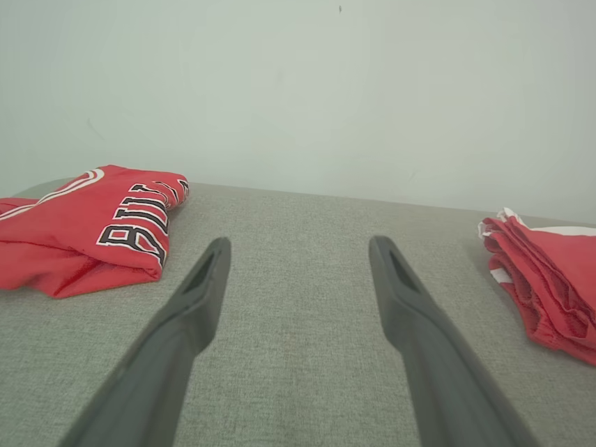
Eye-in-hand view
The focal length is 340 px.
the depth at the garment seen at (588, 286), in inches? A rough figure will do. Somewhere near 10in.
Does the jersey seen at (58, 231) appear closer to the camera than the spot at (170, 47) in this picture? yes
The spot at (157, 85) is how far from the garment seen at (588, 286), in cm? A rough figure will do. Roughly 62cm.
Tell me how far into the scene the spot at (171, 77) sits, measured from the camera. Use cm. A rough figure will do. Approximately 56cm.
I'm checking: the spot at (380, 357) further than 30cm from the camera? no
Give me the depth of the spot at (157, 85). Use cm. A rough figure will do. It's roughly 56cm from the lens.
